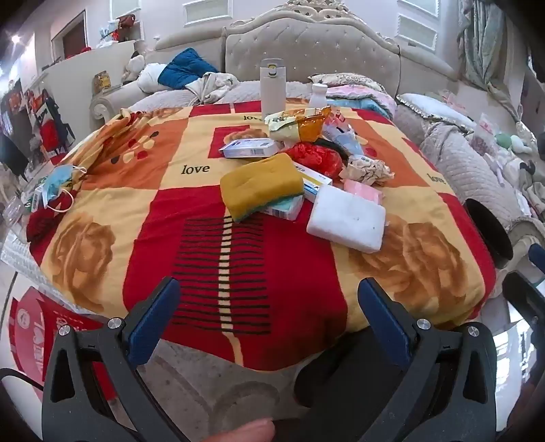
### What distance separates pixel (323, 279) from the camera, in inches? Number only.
8.4

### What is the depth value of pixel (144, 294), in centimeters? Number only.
20.5

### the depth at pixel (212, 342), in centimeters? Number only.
19.3

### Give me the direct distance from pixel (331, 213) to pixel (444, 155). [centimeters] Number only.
121.5

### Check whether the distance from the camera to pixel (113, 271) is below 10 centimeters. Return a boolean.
False

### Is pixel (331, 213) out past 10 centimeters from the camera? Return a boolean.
True

